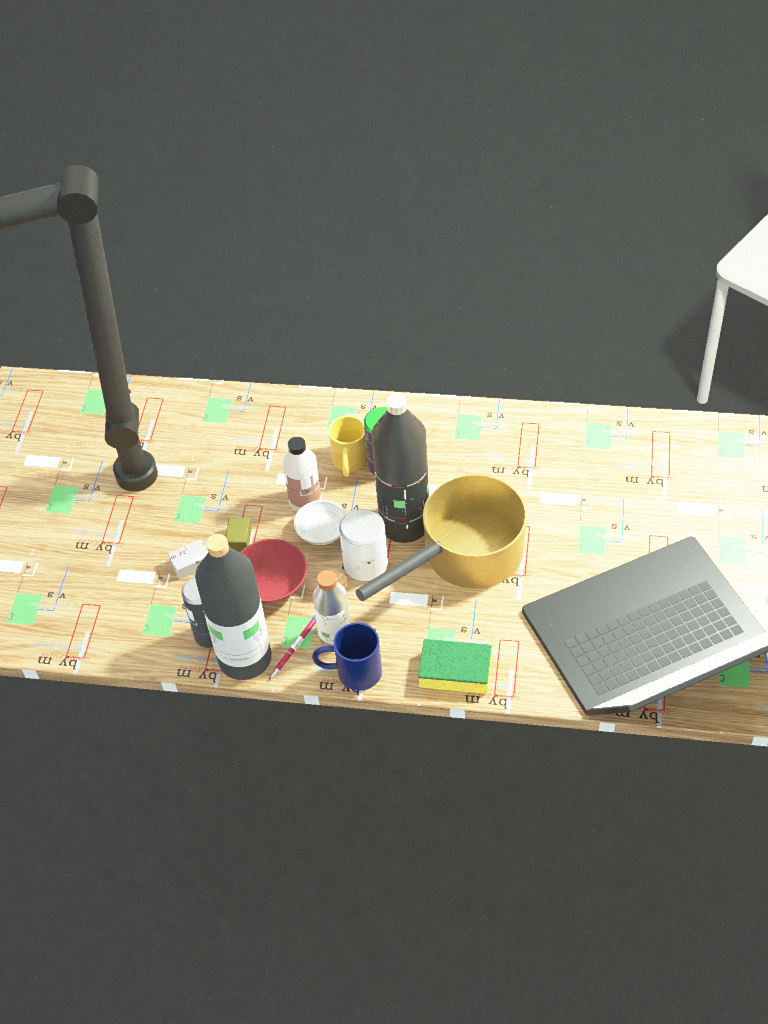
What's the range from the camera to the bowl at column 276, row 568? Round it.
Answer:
Around 2.4 meters
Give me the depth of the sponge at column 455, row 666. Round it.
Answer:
Around 2.3 meters
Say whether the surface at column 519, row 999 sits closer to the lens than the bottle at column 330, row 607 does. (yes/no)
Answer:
No
